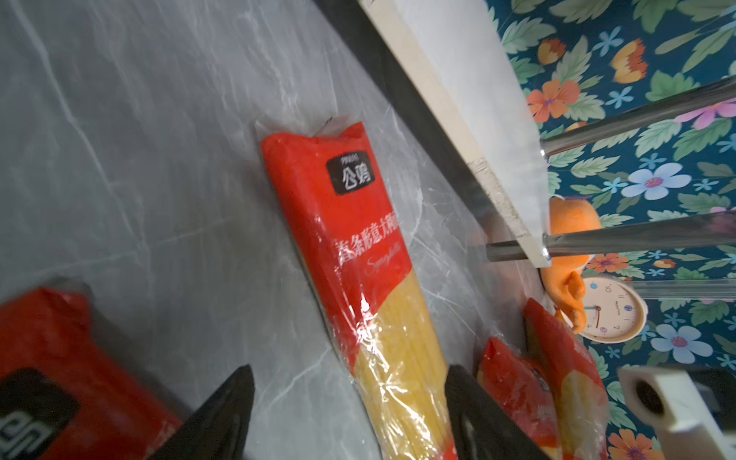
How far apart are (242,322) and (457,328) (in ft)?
0.730

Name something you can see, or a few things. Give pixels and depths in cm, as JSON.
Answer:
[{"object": "long red spaghetti pack", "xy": [358, 239], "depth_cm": 15.3}]

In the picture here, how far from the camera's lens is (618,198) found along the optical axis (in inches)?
23.27

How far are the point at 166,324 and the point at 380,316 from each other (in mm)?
109

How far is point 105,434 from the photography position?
74 mm

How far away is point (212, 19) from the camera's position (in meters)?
0.143

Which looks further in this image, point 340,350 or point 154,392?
point 340,350

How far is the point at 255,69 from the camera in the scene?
0.517 ft

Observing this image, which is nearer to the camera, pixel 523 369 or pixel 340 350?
pixel 340 350

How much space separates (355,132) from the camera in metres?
0.171

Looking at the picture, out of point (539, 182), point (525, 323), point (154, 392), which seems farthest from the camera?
point (525, 323)

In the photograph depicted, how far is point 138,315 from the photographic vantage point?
0.101 meters

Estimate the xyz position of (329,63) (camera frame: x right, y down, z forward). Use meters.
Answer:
(-0.031, -0.123, 0.204)

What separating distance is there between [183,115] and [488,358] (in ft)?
1.049

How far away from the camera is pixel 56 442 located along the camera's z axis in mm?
65

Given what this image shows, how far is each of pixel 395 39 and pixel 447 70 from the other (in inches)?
2.02

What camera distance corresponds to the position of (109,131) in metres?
0.104

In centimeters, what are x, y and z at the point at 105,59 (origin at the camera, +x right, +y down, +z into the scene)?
(-11.5, -7.0, 10.7)
